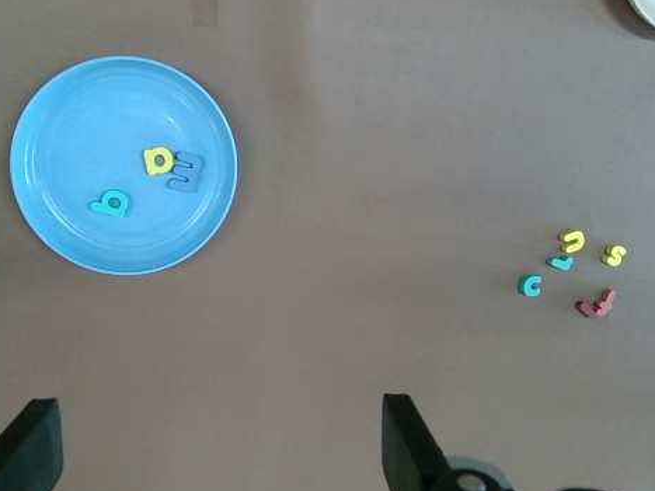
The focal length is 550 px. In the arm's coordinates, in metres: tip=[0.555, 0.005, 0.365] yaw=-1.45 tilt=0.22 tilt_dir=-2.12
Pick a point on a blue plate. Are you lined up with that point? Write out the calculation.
Blue plate: pixel (118, 219)
Where the gripper would land: (181, 183)
Gap right in the image ≈ -0.060 m
Gap up in the image ≈ -0.032 m
Image right, in the arm's axes = (cos(yaw), sin(yaw)) = (cos(-1.45), sin(-1.45)) = (0.121, -0.993)
Image up, in the arm's axes = (-sin(yaw), cos(yaw)) = (0.993, 0.121)
Move = gap right × image right + gap up × image up = -0.060 × (0.121, -0.993) + (-0.032) × (0.993, 0.121) = (-0.039, 0.056) m
New position = tip + move = (0.555, 0.005) + (-0.039, 0.056) = (0.516, 0.061) m
Distance to move = √((-0.039)² + 0.056²) = 0.068 m
Lined up (within 0.02 m)? 0.068 ≥ 0.02, so no
